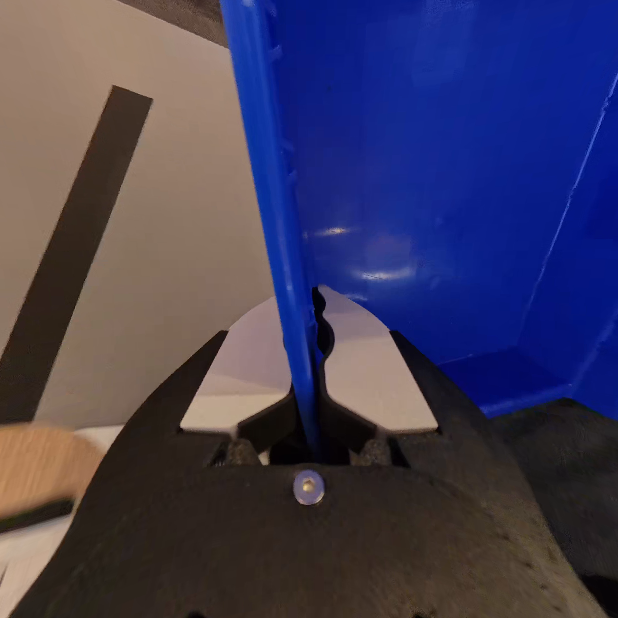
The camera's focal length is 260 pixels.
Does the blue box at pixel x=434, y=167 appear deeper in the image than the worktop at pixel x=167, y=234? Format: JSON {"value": false}
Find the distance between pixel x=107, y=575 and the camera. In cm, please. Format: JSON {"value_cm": 3.9}
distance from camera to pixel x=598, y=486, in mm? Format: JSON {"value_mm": 290}
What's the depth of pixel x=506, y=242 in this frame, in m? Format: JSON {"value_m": 0.186}
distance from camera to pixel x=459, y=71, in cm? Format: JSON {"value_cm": 13.5}
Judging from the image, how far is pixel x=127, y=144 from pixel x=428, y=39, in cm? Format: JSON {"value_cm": 35.7}
